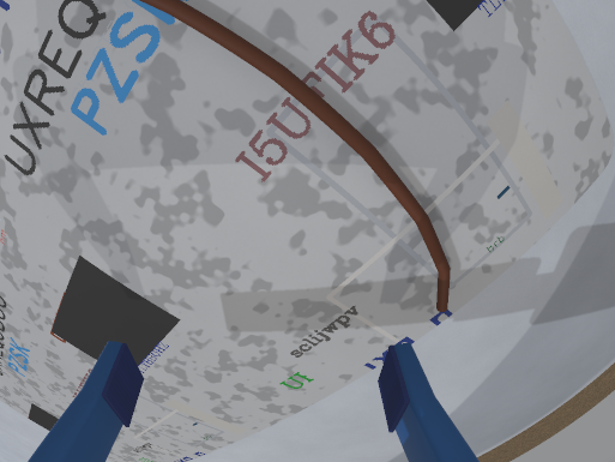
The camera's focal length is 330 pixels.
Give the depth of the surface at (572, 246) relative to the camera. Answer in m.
0.109 metres
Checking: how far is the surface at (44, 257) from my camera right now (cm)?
9.9 centimetres
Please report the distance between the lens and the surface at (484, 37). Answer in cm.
7.0 centimetres
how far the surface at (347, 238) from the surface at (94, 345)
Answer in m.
0.123 metres
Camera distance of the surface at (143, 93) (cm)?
7.4 centimetres
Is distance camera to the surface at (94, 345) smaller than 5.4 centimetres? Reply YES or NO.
NO
